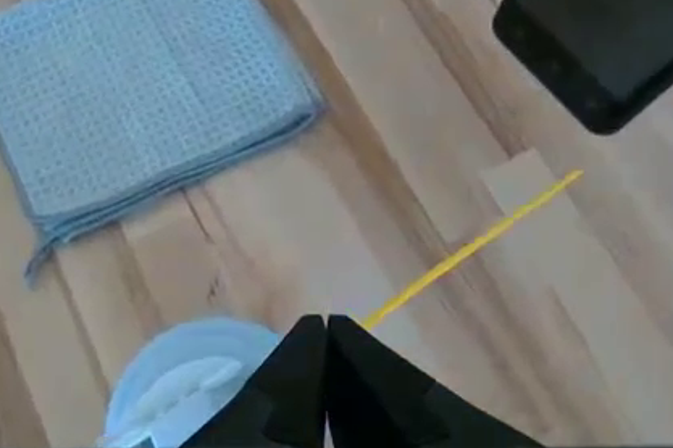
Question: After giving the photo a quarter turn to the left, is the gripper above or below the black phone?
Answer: Below

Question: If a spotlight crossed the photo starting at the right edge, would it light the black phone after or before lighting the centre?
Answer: Before

